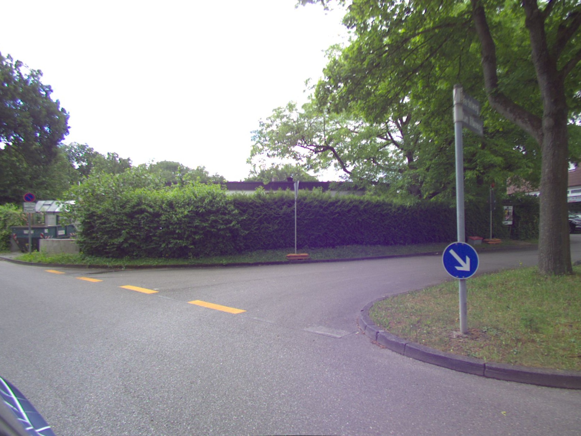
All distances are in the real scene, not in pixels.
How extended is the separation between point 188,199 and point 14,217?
14996 mm

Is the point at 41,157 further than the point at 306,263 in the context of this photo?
Yes

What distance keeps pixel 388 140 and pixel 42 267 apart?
800 inches

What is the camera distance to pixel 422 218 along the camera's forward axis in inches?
686

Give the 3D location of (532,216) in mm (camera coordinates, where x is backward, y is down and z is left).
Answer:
(-19853, -62, -13534)

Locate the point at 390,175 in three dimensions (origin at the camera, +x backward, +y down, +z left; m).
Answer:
(-22.34, -2.58, -6.22)

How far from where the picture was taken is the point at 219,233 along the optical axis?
13.6m

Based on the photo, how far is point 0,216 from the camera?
2240cm

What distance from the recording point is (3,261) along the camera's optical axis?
1665cm

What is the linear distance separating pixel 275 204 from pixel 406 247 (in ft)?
22.1

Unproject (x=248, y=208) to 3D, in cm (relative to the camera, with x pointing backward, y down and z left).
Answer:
(-1451, -39, 164)

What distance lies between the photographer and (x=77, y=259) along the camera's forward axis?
1409cm

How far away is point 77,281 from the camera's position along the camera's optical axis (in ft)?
33.6

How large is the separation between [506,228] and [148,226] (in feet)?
59.2

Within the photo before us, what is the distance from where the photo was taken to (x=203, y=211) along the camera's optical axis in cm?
1343

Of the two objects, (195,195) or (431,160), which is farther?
(431,160)

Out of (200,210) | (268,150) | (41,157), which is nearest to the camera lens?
(200,210)

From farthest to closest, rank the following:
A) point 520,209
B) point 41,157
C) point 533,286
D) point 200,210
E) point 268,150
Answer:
point 41,157 → point 268,150 → point 520,209 → point 200,210 → point 533,286

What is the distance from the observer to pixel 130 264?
13454 mm

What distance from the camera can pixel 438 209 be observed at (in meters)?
17.9

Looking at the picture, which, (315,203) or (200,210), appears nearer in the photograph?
(200,210)

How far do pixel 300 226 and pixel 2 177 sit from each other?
32.4 metres

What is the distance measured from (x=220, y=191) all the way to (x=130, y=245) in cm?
393
